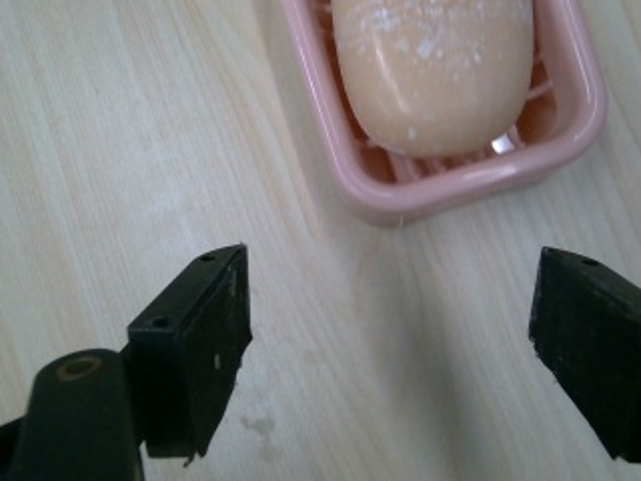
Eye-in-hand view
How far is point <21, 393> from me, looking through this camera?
17.4cm

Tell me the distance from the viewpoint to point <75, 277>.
17.4cm

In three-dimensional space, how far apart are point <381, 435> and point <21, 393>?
13.9cm

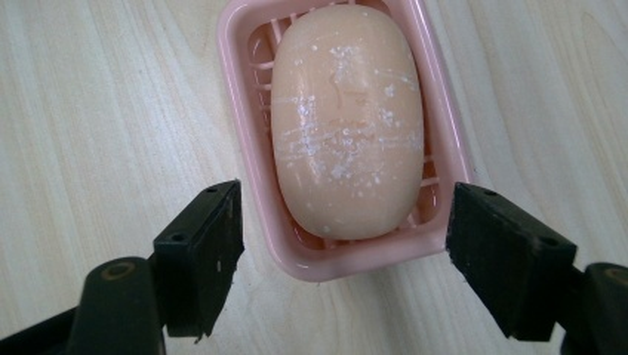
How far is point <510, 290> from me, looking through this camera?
7.0cm

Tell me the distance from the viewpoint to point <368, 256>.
12.5cm

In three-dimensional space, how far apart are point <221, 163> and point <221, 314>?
7.5cm

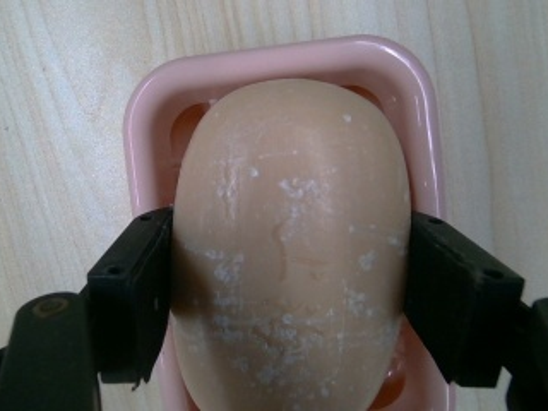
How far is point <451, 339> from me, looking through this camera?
7.2cm

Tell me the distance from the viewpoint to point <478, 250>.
7.4cm

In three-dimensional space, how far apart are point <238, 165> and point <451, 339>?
5.2cm

